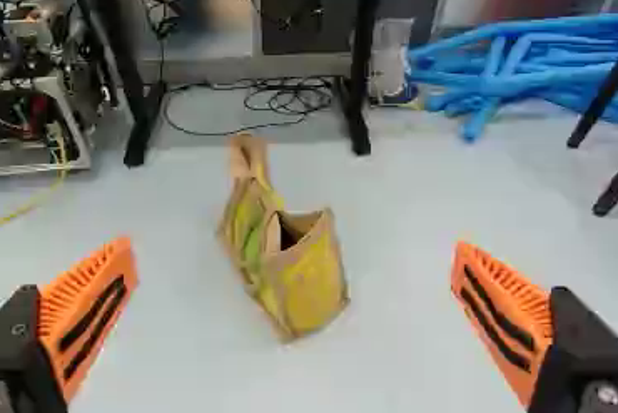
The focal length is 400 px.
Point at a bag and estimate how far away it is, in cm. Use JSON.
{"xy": [279, 263], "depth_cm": 86.3}
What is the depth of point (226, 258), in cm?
120.6
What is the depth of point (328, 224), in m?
0.92
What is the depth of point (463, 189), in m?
1.44
